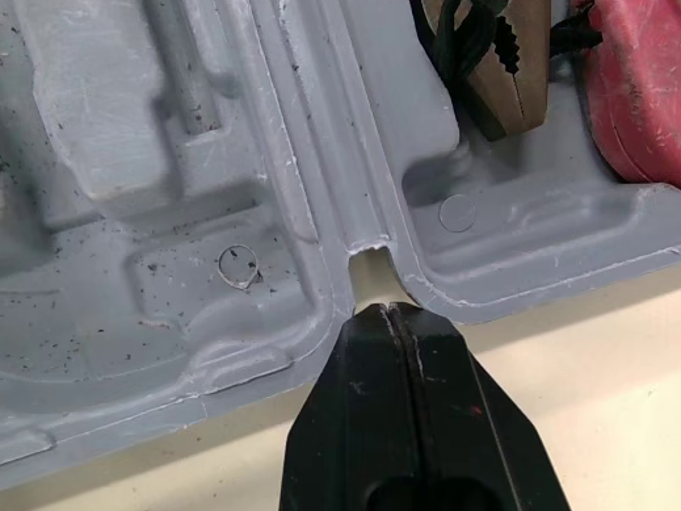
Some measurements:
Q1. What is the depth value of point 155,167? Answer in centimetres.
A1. about 9.4 centimeters

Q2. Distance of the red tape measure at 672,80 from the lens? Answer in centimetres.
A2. about 10.5 centimeters

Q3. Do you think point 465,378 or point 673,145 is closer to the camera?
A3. point 465,378

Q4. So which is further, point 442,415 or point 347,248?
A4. point 347,248

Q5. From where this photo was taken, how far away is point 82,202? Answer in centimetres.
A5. about 10.5 centimeters

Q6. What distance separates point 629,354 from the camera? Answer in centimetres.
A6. about 12.1 centimeters

